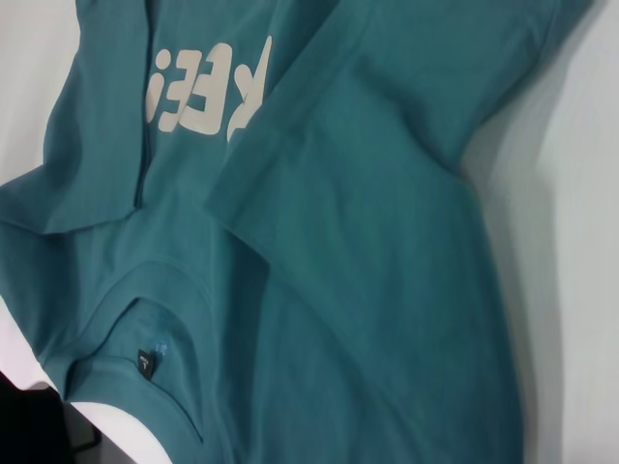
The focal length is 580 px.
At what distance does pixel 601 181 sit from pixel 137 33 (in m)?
0.34

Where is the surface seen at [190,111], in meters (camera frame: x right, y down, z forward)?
(-0.078, -0.076, 0.367)

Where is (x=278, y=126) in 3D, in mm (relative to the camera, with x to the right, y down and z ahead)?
(-18, -52, 282)

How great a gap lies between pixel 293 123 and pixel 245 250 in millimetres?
68

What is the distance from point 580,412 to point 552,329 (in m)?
0.03

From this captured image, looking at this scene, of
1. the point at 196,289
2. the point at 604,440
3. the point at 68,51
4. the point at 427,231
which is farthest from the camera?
the point at 68,51

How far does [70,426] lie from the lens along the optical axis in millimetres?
830

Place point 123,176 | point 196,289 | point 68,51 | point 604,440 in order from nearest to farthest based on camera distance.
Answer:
point 604,440
point 196,289
point 123,176
point 68,51

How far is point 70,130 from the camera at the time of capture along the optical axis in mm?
470

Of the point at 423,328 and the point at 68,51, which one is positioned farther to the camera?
the point at 68,51

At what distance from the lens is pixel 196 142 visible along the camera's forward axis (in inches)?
14.08

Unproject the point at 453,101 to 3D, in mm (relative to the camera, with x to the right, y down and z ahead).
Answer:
(53, -51, 226)

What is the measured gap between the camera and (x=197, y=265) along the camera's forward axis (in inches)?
13.37

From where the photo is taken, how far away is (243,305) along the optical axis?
0.30 metres

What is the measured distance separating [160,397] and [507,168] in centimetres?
24.1

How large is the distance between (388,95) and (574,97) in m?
0.07

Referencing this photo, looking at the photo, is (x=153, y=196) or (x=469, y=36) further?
(x=153, y=196)

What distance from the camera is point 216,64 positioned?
0.35 m

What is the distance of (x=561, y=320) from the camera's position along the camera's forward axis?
0.20m

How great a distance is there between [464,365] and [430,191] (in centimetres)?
6.4

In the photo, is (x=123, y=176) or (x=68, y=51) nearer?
(x=123, y=176)

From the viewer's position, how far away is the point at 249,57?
33.2 centimetres

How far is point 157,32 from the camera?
410 millimetres
